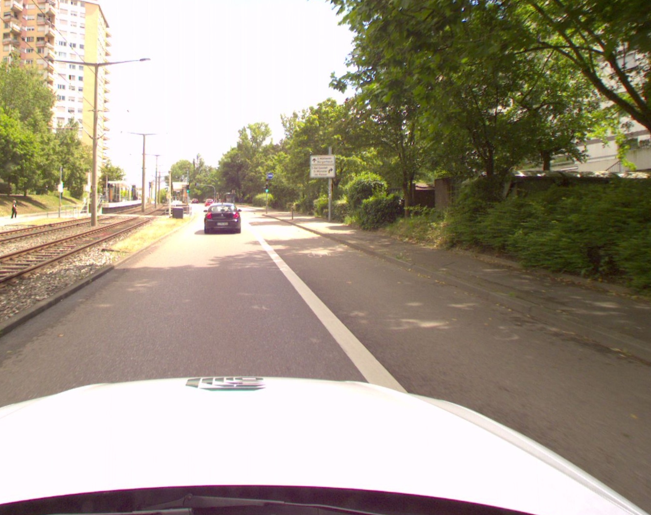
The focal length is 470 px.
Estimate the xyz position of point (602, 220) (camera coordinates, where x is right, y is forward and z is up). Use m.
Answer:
(4.38, 9.03, 0.68)

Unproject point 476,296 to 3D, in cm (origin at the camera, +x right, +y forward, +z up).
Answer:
(220, 819, -54)

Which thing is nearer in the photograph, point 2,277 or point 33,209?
point 2,277

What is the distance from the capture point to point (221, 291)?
309 inches

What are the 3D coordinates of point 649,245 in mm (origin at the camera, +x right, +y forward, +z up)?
(4494, 8102, 244)

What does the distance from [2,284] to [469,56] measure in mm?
8473

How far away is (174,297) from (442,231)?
902 cm

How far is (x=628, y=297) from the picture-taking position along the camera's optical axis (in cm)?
784

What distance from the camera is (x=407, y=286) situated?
29.3ft

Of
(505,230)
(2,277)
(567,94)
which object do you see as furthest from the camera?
(567,94)

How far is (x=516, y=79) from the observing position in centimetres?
1347

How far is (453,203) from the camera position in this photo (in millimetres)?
14317

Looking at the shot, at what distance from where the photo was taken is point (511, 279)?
9111mm

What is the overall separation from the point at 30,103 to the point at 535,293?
66.7 metres

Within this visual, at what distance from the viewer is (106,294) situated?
23.7 ft

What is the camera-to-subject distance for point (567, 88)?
58.0 ft

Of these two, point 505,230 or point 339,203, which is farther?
point 339,203

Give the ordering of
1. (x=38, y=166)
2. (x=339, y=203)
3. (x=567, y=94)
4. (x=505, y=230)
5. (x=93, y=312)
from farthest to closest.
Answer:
(x=38, y=166) → (x=339, y=203) → (x=567, y=94) → (x=505, y=230) → (x=93, y=312)

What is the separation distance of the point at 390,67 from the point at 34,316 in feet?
20.4

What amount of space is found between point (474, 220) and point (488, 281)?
176 inches

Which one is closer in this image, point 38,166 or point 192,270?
point 192,270

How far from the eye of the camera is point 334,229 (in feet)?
72.9

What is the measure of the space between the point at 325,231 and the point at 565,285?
13.0m
